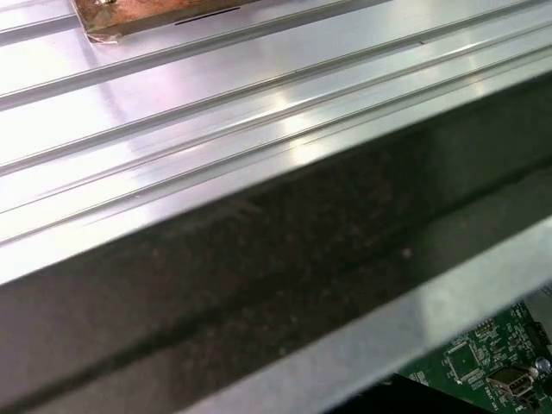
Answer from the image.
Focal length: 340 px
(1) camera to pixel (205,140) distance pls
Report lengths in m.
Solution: About 0.204 metres from the camera.
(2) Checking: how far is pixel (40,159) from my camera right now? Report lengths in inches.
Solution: 7.4 inches or so.
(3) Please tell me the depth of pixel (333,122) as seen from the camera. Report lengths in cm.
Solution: About 21.8 centimetres.
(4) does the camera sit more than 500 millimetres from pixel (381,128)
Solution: no
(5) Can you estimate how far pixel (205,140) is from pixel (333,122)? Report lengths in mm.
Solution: ~81 millimetres
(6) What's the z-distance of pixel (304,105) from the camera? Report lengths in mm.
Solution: It's 218 millimetres away.
